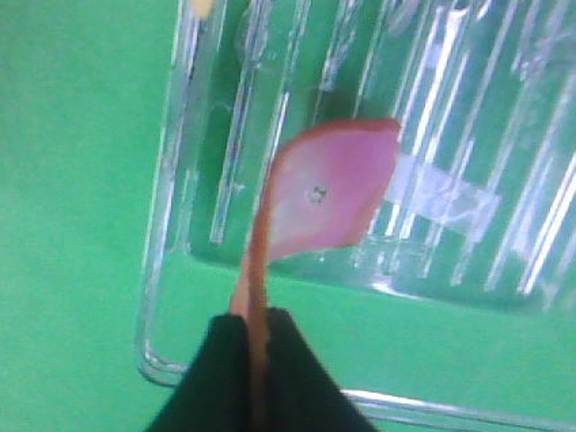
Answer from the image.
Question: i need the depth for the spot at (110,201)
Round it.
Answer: 0.21 m from the camera.

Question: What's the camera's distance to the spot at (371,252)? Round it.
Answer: The camera is 0.22 m from the spot at (371,252).

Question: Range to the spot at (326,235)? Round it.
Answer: 0.20 m or so.

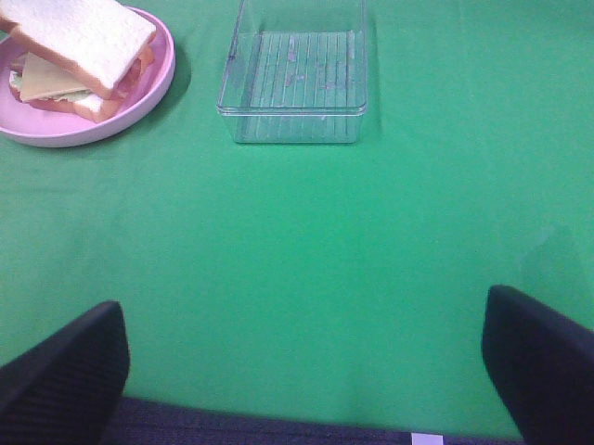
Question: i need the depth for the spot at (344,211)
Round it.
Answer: 0.40 m from the camera.

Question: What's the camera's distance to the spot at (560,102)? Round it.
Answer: The camera is 0.45 m from the spot at (560,102).

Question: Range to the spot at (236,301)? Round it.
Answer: 0.36 m or so.

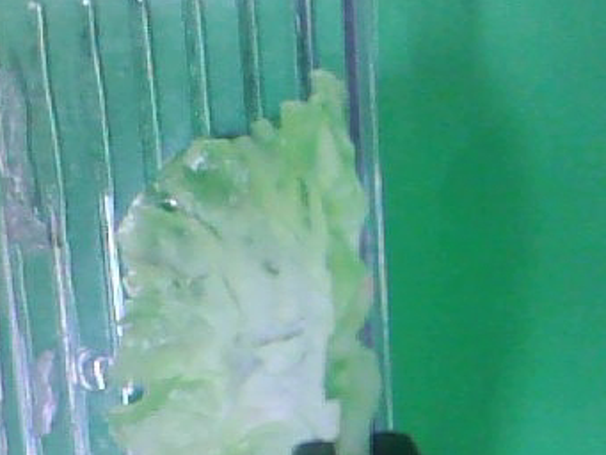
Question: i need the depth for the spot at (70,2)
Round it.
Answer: 0.19 m from the camera.

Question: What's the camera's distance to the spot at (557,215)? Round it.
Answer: The camera is 0.18 m from the spot at (557,215).

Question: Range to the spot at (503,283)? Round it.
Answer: 0.18 m or so.

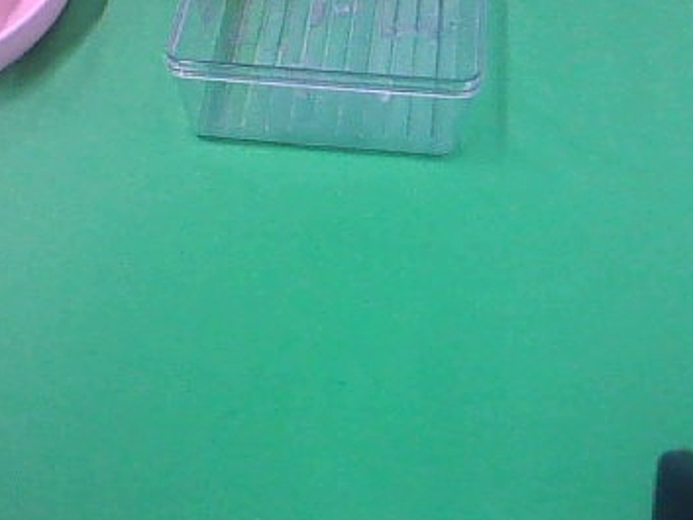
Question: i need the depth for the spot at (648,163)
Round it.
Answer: 0.44 m from the camera.

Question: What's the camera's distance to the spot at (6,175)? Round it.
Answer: The camera is 0.43 m from the spot at (6,175).

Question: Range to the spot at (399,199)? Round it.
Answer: 0.43 m or so.

